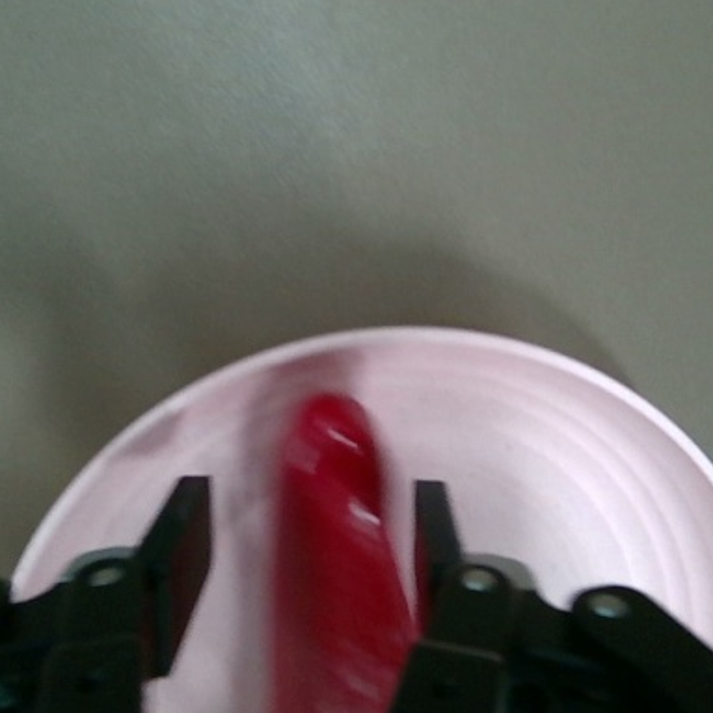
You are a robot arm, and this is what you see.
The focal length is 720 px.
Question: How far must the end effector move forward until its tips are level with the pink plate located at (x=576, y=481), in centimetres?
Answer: 3.3 centimetres from the fingertips.

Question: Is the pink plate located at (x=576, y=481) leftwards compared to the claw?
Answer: nope

